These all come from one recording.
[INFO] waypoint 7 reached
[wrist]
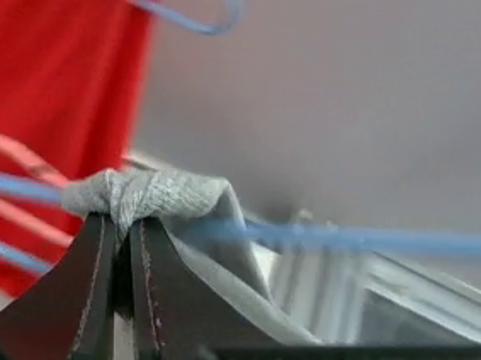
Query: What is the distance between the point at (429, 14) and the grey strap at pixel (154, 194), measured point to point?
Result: 42.8cm
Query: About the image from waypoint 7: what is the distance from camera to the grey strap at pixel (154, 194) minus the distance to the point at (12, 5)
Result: -23.0cm
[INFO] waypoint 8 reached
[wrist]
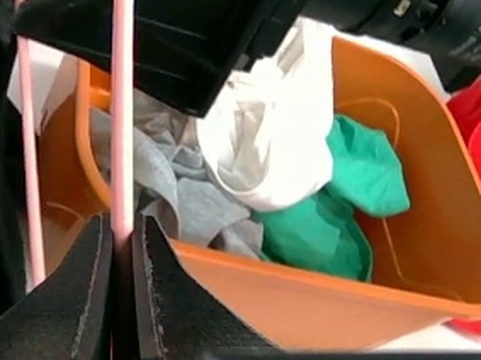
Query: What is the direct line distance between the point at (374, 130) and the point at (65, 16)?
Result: 52.4cm
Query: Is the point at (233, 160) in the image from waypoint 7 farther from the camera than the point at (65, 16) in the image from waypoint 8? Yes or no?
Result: Yes
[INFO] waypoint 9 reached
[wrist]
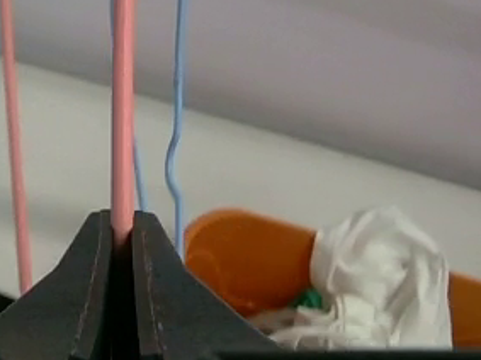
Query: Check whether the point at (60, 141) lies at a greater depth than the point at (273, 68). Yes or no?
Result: No
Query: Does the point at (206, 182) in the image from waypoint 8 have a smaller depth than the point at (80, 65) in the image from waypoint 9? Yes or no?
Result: Yes
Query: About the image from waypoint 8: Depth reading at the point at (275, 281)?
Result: 44.5cm
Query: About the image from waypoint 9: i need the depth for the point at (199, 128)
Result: 88.4cm
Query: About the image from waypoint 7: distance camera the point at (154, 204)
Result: 13.6cm
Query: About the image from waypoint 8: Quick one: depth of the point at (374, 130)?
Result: 71.8cm
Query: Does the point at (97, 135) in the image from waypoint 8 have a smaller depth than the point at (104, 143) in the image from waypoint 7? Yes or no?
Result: No
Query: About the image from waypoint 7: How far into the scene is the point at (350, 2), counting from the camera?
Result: 52.3cm
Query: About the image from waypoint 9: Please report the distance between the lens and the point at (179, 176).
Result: 80.6cm
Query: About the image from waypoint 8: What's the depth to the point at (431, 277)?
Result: 64.0cm
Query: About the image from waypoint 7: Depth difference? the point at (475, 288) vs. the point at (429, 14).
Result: 22.8cm
